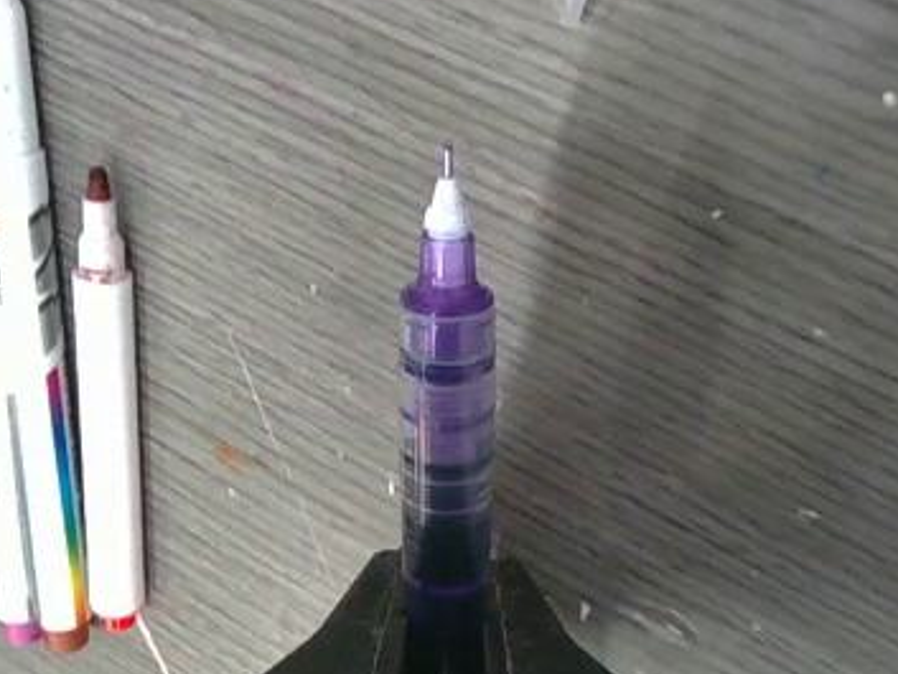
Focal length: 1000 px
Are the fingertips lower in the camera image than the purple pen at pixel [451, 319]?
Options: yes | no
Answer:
yes
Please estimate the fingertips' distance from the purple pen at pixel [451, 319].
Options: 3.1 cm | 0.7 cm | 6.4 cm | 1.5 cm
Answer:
6.4 cm
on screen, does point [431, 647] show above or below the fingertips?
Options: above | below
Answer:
below
